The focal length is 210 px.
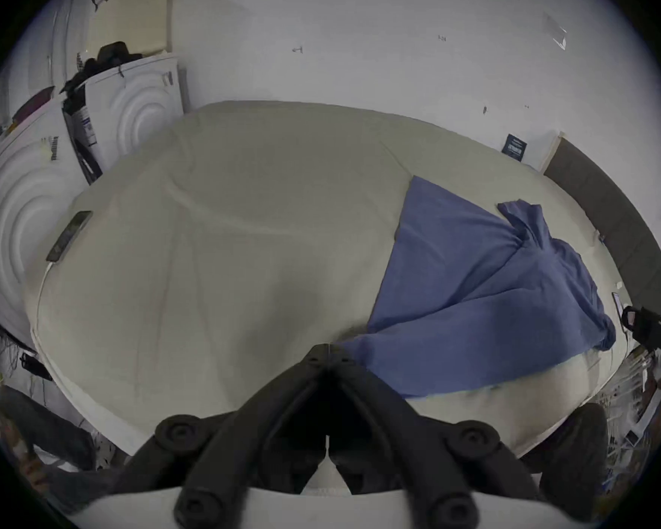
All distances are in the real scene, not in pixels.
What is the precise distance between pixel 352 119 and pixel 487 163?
49.0 centimetres

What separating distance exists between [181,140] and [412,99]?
39.35 inches

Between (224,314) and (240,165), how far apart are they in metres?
0.27

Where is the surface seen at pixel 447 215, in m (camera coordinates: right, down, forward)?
(0.181, -0.075, 0.292)

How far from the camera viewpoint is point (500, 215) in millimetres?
328

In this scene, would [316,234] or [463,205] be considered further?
[463,205]

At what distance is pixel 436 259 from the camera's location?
9.37 inches

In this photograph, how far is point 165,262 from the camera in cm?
19.9

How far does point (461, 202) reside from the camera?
1.052 feet

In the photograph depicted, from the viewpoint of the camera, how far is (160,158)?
340mm

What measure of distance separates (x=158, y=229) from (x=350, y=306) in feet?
0.87

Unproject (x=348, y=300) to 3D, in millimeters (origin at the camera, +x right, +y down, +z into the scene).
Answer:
(18, 35, 202)

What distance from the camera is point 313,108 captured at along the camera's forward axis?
0.66m

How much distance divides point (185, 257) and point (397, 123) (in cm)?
79.2

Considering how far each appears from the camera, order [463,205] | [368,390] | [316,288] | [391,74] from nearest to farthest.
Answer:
[368,390]
[316,288]
[463,205]
[391,74]

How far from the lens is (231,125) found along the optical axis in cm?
47.6

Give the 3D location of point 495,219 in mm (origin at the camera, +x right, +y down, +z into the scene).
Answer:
(289, -76, 297)

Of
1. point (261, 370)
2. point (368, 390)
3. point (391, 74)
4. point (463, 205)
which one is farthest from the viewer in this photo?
point (391, 74)

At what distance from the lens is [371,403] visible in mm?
65

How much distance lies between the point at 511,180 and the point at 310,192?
2.270 ft

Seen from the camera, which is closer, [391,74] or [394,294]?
[394,294]

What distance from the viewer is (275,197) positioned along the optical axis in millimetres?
276

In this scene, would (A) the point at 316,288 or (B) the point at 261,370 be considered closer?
(B) the point at 261,370
